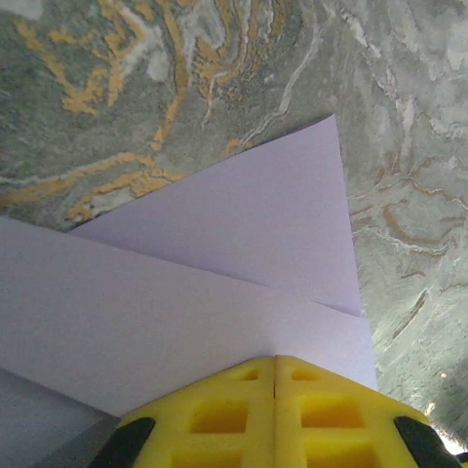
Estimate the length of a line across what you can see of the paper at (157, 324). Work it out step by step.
True size ≈ 2.7 cm
Edges: (136, 406), (174, 264)
Size in pixels = √((174 − 136)² + (406 − 264)²) = 147 px
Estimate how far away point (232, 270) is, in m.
0.079
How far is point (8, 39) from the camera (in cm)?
4.7
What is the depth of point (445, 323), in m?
0.165
